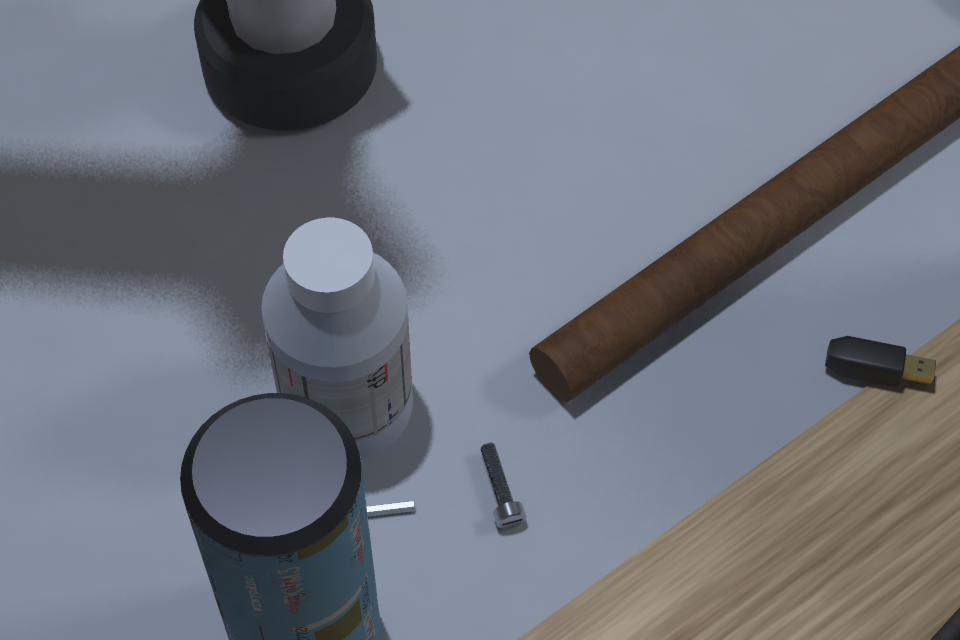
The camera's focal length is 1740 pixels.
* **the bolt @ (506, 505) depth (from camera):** 0.635 meters
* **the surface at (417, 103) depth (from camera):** 0.746 meters
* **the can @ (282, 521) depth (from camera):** 0.497 meters
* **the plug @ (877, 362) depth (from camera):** 0.664 meters
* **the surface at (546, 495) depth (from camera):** 0.650 meters
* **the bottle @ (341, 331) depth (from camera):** 0.590 meters
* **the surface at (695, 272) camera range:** 0.673 meters
